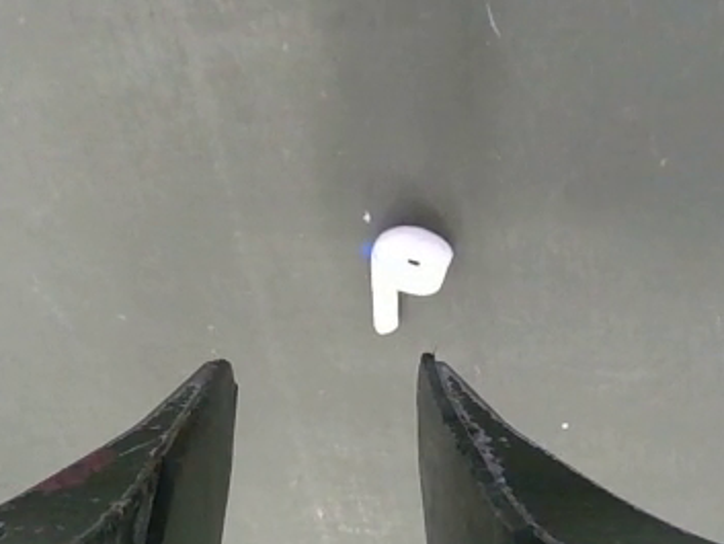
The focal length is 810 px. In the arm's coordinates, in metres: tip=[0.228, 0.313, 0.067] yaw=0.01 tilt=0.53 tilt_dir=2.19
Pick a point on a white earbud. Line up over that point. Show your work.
White earbud: at (409, 257)
Where the gripper would land: (391, 271)
Gap right in the image ≈ 0.004 m
Gap up in the image ≈ 0.004 m
Image right, in the arm's axes = (cos(yaw), sin(yaw)) = (cos(0.01), sin(0.01)) = (1.000, 0.010)
Image up, in the arm's axes = (-sin(yaw), cos(yaw)) = (-0.010, 1.000)
Move = gap right × image right + gap up × image up = 0.004 × (1.000, 0.010) + 0.004 × (-0.010, 1.000) = (0.004, 0.004) m
Target = tip + move = (0.228, 0.313) + (0.004, 0.004) = (0.232, 0.317) m
Distance to move = √(0.004² + 0.004²) = 0.006 m
Lined up before the move (within 0.02 m)? 0.006 < 0.02, so yes
